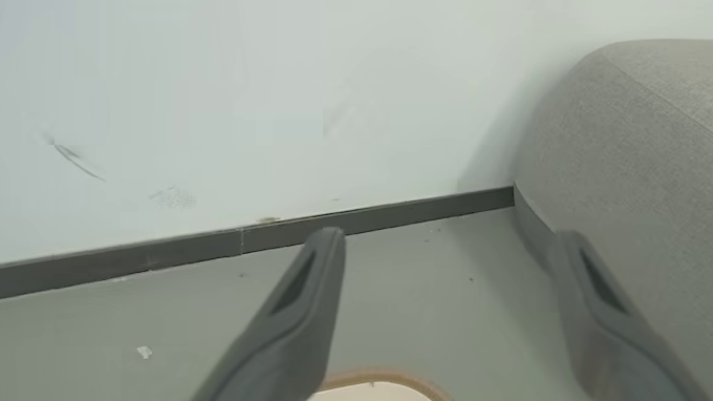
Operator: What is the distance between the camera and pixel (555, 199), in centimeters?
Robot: Around 62.6 cm.
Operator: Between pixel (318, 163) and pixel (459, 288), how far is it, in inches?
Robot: Around 9.8 in.
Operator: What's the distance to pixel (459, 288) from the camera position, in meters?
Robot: Around 0.686 m.
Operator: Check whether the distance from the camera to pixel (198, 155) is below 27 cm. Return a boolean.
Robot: False
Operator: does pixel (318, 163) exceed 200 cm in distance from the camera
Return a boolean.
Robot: False
